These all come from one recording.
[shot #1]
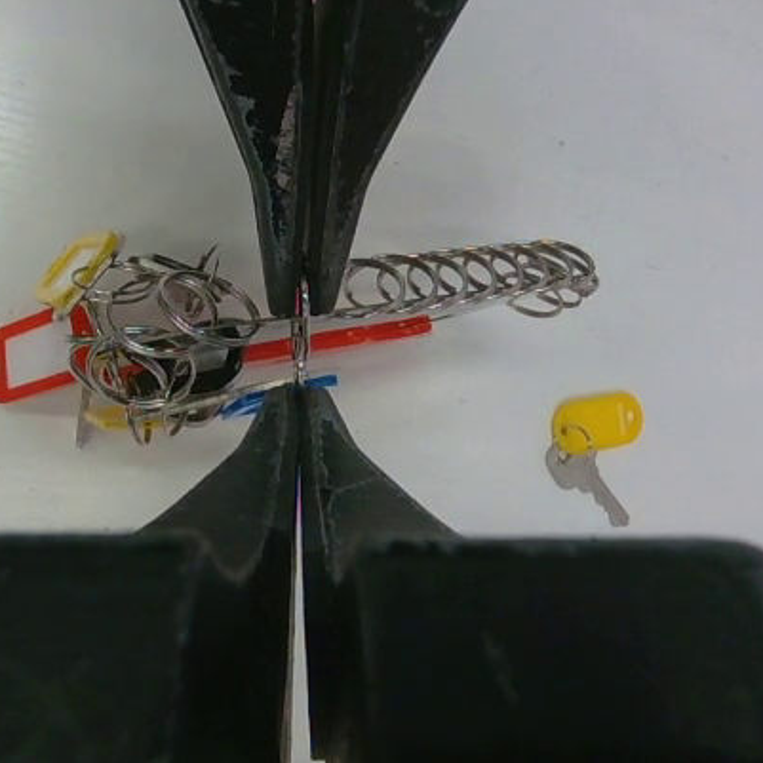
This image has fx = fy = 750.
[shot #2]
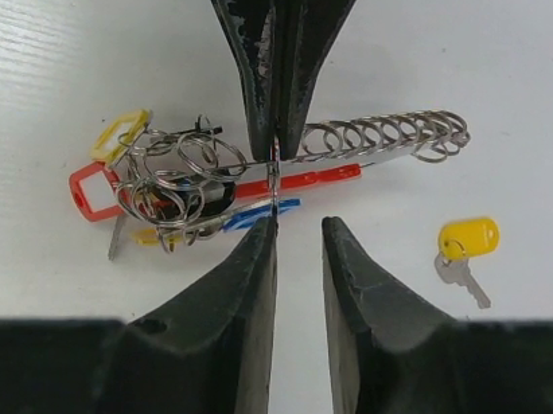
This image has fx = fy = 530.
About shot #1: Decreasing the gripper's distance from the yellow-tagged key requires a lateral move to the right.
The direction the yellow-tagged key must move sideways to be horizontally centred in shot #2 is left.
